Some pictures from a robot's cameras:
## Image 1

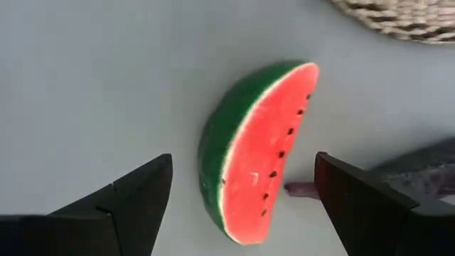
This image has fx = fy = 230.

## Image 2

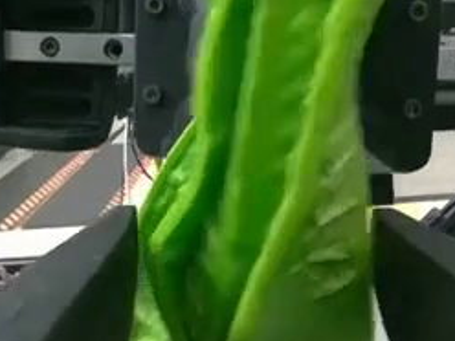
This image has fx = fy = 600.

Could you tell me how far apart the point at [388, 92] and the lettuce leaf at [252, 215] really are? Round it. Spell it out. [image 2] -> Three inches.
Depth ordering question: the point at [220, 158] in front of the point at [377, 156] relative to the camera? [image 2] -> Yep.
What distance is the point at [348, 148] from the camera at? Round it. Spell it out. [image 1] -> Seven inches.
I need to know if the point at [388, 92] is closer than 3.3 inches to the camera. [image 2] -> Nope.
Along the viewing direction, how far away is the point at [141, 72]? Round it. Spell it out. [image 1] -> Six inches.
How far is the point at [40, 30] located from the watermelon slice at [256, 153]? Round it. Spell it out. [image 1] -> Six inches.
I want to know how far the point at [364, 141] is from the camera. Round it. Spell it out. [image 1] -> Seven inches.
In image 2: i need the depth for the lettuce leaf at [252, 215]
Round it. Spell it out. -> Four inches.
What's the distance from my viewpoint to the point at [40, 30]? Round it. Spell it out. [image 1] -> Six inches.
